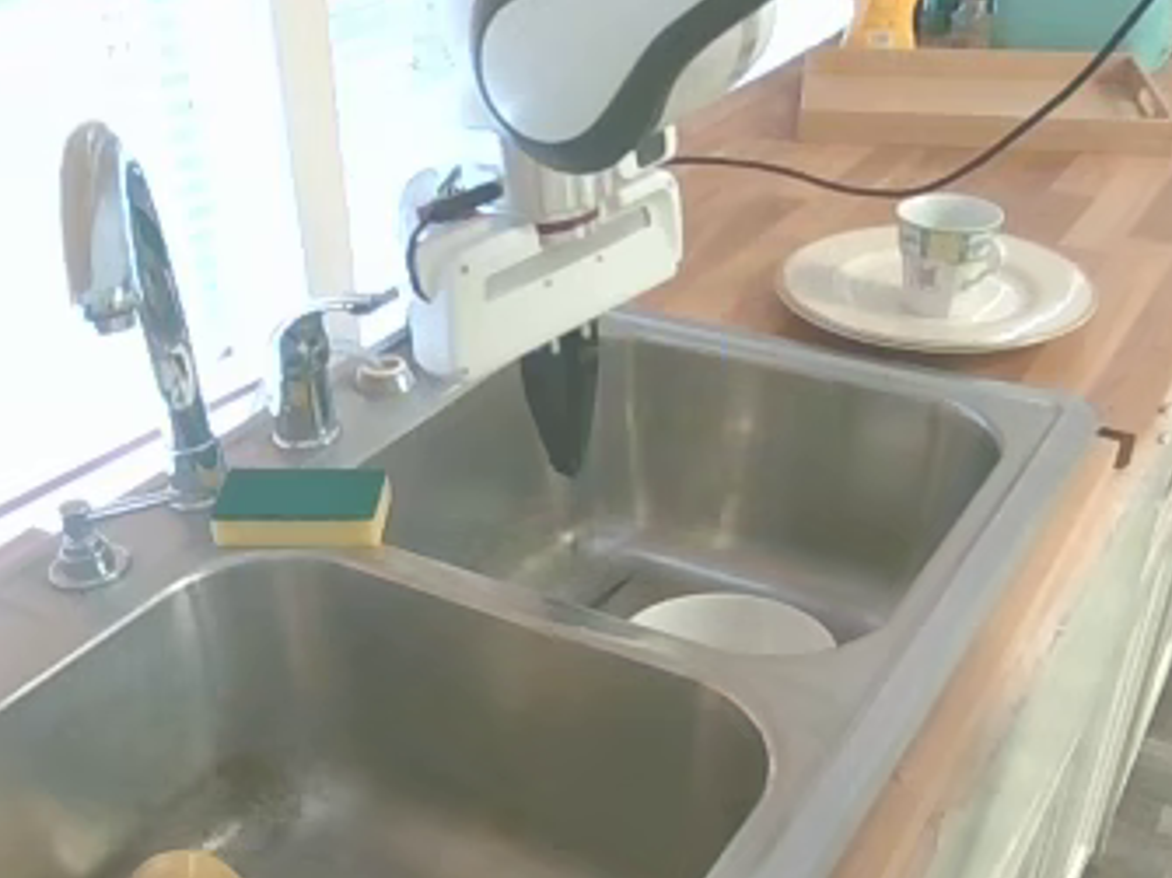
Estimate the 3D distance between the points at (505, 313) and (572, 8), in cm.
20.9
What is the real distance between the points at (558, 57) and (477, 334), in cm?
19.2
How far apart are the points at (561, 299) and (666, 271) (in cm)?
9.4
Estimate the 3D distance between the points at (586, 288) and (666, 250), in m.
0.073
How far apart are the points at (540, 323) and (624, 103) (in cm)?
20.4
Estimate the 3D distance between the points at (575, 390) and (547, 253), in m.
0.093
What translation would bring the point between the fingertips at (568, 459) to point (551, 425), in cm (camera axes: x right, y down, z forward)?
-1.1, -2.0, -2.4
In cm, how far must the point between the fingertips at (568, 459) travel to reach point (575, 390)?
5.1
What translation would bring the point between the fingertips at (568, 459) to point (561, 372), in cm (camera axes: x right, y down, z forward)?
-0.5, -4.9, -4.7
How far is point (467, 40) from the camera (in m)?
0.712
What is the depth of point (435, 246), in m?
0.734
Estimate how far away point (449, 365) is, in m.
0.752
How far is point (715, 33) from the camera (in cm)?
57.7
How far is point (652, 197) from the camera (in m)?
0.825
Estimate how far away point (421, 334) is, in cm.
75.5
